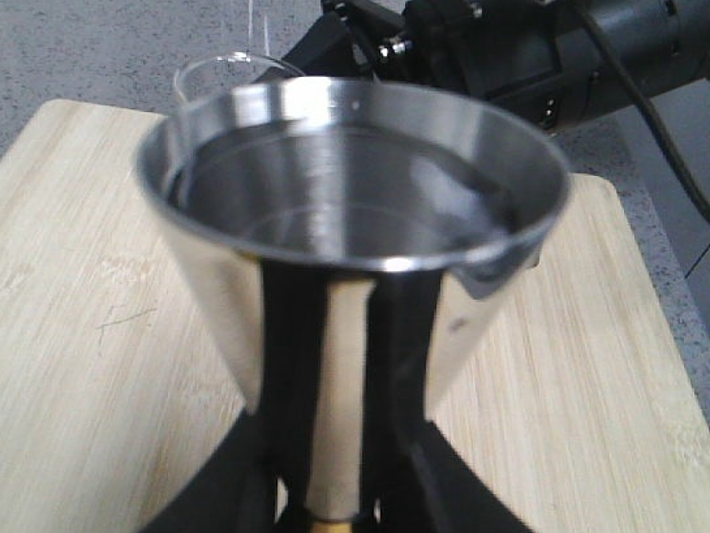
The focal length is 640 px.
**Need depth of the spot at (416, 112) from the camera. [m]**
About 0.10 m.

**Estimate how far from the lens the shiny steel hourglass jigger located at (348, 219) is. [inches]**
About 4 in.

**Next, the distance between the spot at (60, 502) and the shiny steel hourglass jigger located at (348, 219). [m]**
About 0.13 m.

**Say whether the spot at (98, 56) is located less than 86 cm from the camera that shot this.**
Yep.

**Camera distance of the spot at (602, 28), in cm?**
About 23 cm.

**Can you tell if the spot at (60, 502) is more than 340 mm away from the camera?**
Nope.

